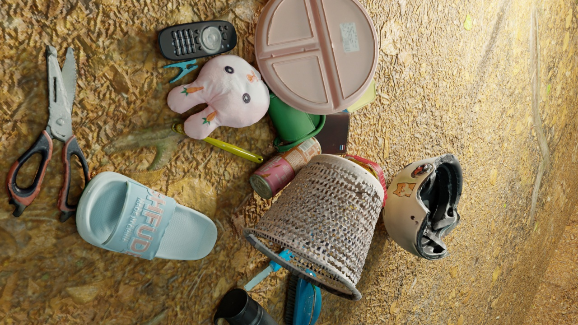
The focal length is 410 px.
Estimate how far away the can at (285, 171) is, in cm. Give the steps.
Opposite edges: (255, 191), (316, 138)
Real size: about 15.2 cm
Size in the image = sqrt((316 - 255)^2 + (191 - 138)^2) = 81 px
Depth = focal length * real size / size in the image = 410 * 15.2 / 81 = 76.9 cm
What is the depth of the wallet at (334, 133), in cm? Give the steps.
Opposite edges: (337, 112), (337, 155)
Real size: about 9.0 cm
Size in the image = 155 - 112 = 43 px
Depth = focal length * real size / size in the image = 410 * 9.0 / 43 = 85.8 cm
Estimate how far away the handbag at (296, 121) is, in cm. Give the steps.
Opposite edges: (277, 96), (278, 151)
Real size: about 10.1 cm
Size in the image = sqrt((278 - 277)^2 + (151 - 96)^2) = 55 px
Depth = focal length * real size / size in the image = 410 * 10.1 / 55 = 75.3 cm
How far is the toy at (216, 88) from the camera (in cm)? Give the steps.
Opposite edges: (184, 131), (263, 81)
Real size: about 14.7 cm
Size in the image = sqrt((263 - 184)^2 + (131 - 81)^2) = 93 px
Depth = focal length * real size / size in the image = 410 * 14.7 / 93 = 64.8 cm
